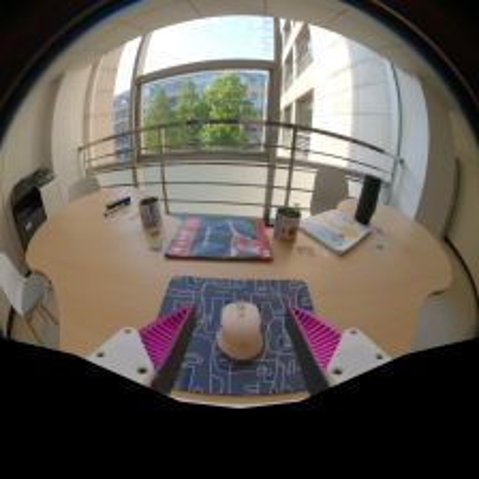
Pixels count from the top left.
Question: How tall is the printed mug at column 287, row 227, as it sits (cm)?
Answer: 8.3 centimetres.

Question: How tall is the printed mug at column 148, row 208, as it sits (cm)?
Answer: 8.2 centimetres.

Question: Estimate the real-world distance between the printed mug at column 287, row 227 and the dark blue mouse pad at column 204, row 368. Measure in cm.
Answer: 40.6 centimetres.

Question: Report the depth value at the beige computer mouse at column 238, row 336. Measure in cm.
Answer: 25.4 centimetres.

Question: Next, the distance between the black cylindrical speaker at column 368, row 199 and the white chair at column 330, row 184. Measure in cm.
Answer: 76.5 centimetres.

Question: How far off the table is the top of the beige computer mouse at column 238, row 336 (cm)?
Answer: 4.4 centimetres.

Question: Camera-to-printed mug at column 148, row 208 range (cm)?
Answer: 55.0 centimetres.

